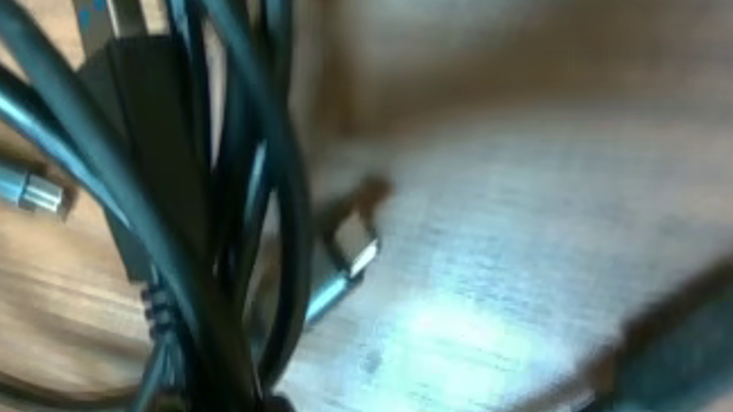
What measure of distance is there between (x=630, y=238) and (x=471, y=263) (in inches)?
0.92

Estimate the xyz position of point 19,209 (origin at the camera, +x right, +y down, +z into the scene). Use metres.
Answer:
(-0.071, 0.001, 0.142)

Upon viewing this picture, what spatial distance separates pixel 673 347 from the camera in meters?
0.120

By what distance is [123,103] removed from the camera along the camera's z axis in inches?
3.55

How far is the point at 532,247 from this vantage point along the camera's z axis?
120 millimetres

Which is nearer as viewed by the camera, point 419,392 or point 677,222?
point 677,222

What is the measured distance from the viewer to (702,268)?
4.56 inches

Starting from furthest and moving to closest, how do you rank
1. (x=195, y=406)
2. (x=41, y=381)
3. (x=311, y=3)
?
1. (x=41, y=381)
2. (x=311, y=3)
3. (x=195, y=406)

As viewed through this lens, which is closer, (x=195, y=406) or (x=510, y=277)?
(x=195, y=406)

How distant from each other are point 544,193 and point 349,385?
53 millimetres

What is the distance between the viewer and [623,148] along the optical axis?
11.0cm

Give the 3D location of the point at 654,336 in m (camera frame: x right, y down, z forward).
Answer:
(0.043, 0.020, 0.123)

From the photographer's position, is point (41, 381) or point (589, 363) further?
point (41, 381)

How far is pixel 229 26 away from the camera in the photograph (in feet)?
0.308

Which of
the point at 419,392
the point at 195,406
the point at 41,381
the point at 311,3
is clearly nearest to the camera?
the point at 195,406

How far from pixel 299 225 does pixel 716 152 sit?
57 mm

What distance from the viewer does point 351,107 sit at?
116 mm

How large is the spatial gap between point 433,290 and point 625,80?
0.045 m

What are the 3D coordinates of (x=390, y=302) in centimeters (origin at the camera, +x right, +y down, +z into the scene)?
(0.4, 1.7, 13.1)

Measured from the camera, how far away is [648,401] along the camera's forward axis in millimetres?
123

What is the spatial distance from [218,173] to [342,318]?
0.155 feet

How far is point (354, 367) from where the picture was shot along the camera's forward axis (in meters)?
0.140

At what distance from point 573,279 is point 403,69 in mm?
42
